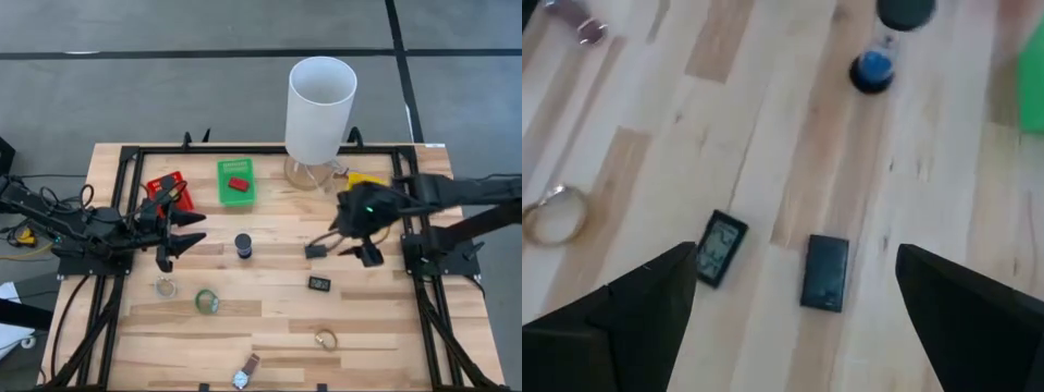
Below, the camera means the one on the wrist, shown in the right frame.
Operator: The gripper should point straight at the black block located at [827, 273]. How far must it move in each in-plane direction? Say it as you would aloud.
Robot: right forty-two millimetres / down one hundred twelve millimetres
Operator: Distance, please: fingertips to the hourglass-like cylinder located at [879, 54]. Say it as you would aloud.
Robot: three hundred two millimetres
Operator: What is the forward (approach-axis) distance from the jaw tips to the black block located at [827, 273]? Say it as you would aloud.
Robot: one hundred sixty-five millimetres
